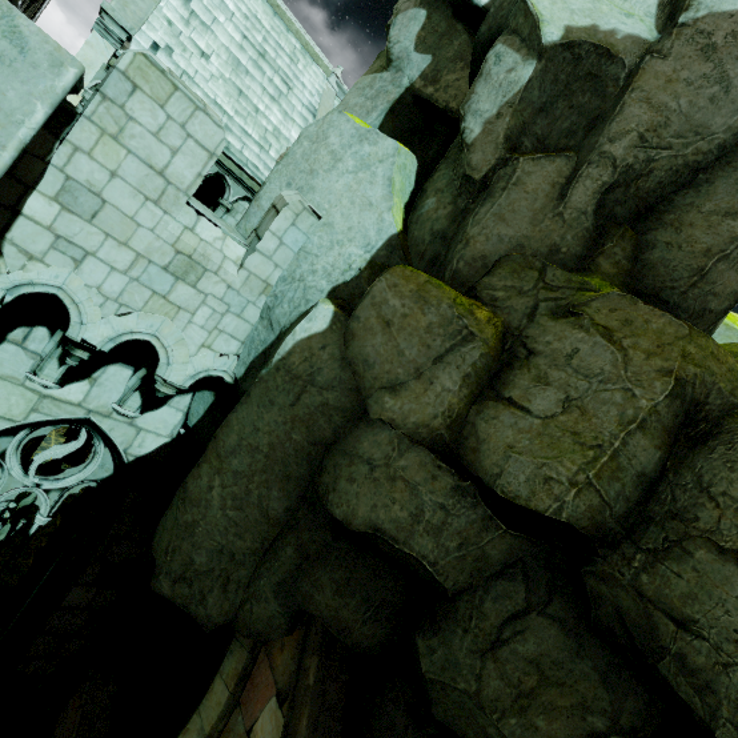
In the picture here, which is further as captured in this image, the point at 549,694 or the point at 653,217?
the point at 653,217

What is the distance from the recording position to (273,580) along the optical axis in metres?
5.74

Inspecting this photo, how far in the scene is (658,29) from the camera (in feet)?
20.1

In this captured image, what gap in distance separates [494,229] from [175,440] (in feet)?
21.1

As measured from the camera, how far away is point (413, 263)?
6.92 metres

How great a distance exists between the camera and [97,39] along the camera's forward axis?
8.82m

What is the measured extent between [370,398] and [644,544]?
10.5ft

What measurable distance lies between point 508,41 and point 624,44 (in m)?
1.61

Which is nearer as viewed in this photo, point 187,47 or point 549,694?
point 549,694

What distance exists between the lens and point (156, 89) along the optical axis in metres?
4.78

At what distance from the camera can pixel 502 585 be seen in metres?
4.57

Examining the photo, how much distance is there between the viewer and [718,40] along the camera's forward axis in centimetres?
568

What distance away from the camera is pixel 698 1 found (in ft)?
18.9

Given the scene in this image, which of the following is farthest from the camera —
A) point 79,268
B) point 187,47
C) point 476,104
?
point 187,47

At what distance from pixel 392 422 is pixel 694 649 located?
3.30m

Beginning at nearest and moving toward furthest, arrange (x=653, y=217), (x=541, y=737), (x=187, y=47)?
(x=541, y=737)
(x=653, y=217)
(x=187, y=47)

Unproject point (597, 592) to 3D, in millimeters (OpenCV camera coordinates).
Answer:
(2139, 2084, 4138)

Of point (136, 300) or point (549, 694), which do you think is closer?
point (549, 694)

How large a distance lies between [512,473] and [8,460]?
751 cm

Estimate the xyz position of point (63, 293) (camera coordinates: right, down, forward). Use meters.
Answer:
(-3.78, -0.94, 5.14)

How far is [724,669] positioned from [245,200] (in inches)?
496

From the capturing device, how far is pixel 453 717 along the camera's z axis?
4841 millimetres

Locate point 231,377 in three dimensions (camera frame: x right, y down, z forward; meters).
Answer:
(-2.22, 0.13, 6.81)
